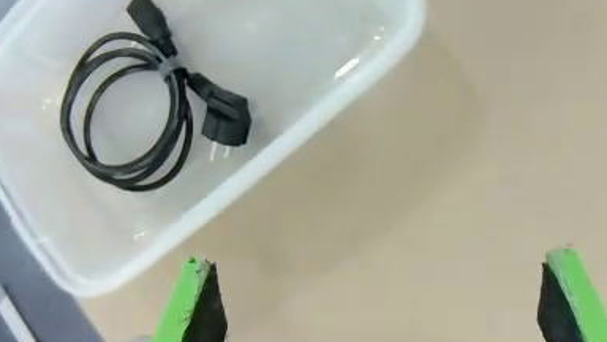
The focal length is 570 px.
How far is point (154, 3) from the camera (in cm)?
45.0
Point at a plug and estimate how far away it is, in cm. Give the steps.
Location: (228, 113)
Edges: (205, 112), (247, 100)
Apparent span = sqrt((247 - 205)^2 + (112 - 100)^2) = 44 px
Actual span ≈ 3.3 cm
Distance = focal length * actual span / apparent span = 570 * 3.3 / 44 = 42.8 cm
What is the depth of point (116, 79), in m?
0.45
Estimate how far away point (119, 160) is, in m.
0.46
